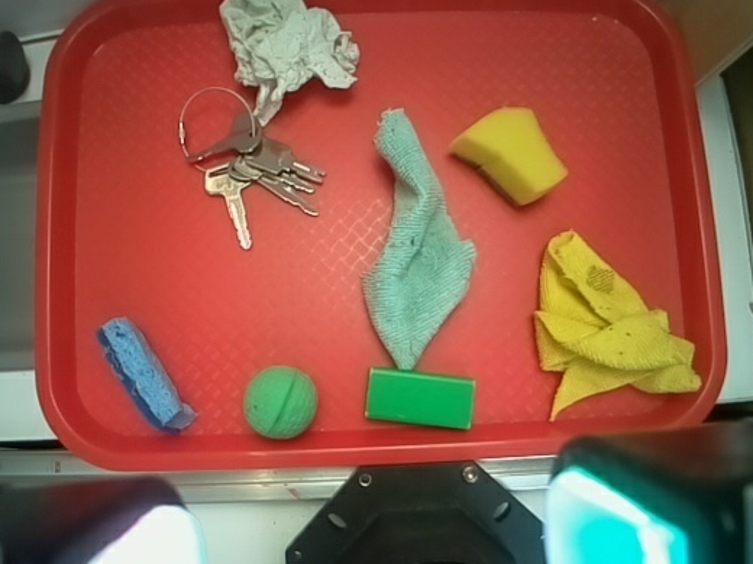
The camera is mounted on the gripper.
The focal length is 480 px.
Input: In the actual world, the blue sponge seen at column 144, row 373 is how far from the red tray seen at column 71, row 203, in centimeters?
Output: The blue sponge seen at column 144, row 373 and the red tray seen at column 71, row 203 sit about 12.0 centimeters from each other.
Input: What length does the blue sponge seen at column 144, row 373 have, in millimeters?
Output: The estimated length of the blue sponge seen at column 144, row 373 is 72 millimeters.
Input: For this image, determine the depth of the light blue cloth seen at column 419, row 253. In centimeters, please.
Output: The camera sees the light blue cloth seen at column 419, row 253 at a depth of 26.9 centimeters.
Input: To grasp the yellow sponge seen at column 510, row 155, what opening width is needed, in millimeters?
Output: Measured across, the yellow sponge seen at column 510, row 155 comes to 40 millimeters.
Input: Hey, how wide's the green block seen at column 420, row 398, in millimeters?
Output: To grasp the green block seen at column 420, row 398, the gripper must open about 29 millimeters.
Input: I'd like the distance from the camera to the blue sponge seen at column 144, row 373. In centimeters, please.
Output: Seen from the camera, the blue sponge seen at column 144, row 373 lies at a depth of 25.8 centimeters.
